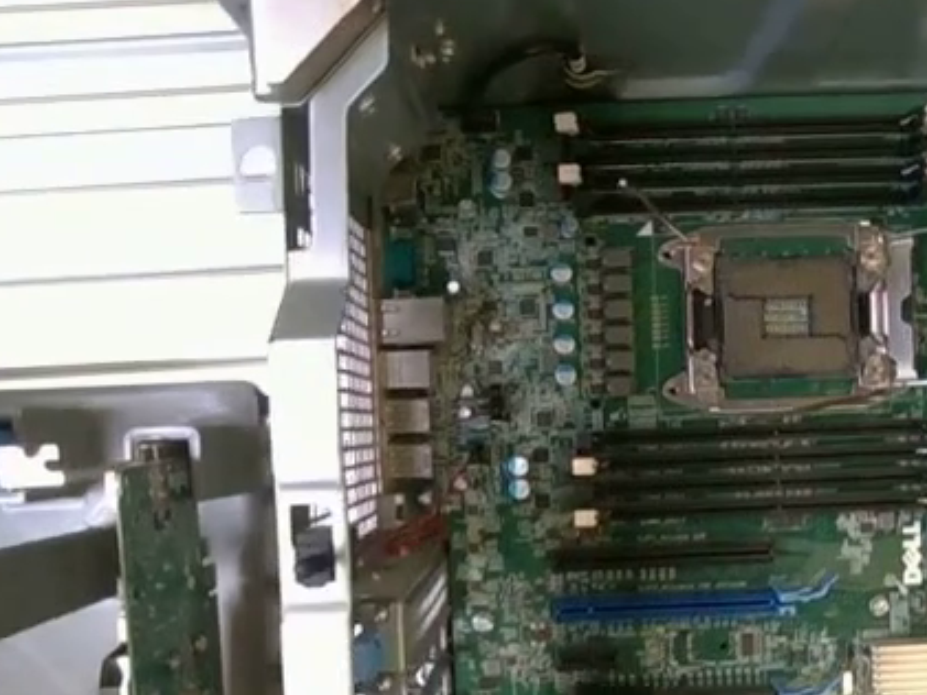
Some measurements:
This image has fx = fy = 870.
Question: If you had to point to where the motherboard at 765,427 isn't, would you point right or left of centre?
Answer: left

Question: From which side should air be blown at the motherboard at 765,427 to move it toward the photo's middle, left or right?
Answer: right

